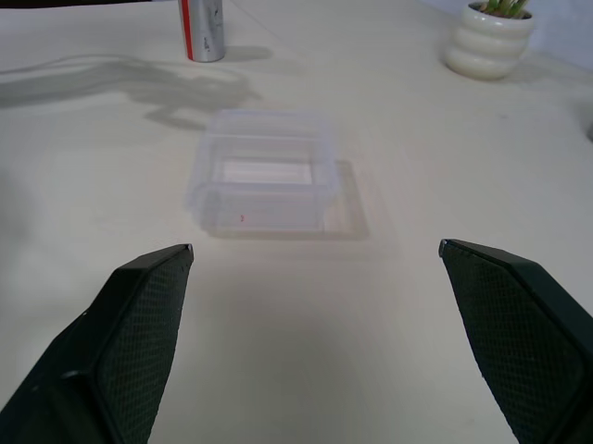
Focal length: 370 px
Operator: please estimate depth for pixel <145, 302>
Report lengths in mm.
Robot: roughly 70 millimeters
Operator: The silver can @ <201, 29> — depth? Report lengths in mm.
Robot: roughly 442 millimeters
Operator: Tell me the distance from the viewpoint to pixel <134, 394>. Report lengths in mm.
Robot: roughly 65 millimeters
